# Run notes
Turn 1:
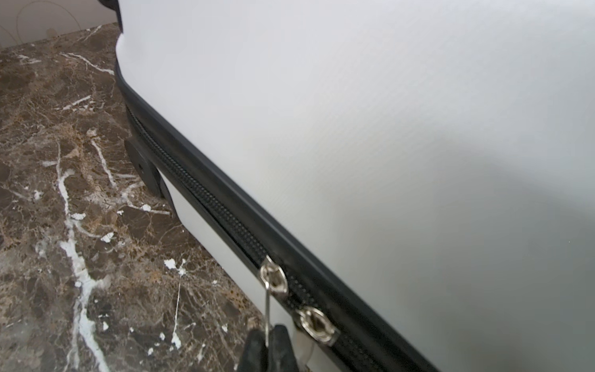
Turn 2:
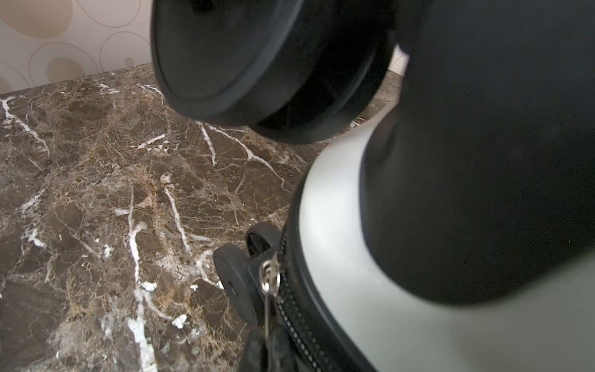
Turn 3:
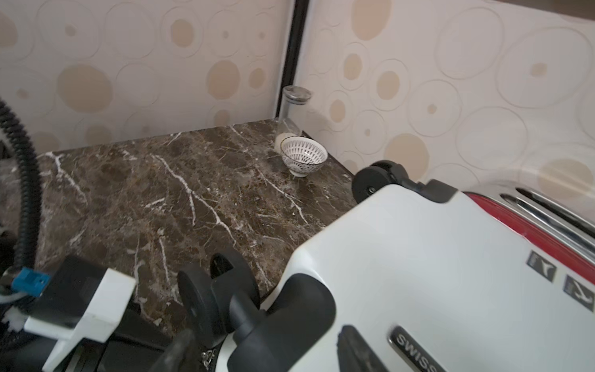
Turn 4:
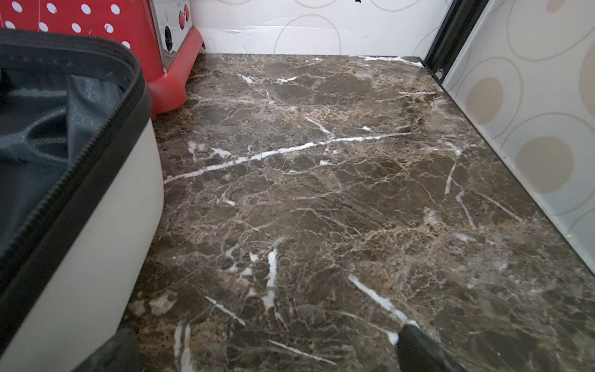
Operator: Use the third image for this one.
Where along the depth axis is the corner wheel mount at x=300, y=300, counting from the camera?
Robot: 172 mm from the camera.
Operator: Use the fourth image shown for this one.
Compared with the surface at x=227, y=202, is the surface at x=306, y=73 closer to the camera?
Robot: No.
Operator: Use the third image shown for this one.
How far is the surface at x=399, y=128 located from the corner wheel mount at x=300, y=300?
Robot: Roughly 544 mm.
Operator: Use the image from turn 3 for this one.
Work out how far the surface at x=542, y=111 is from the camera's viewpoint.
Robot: Depth: 453 mm.
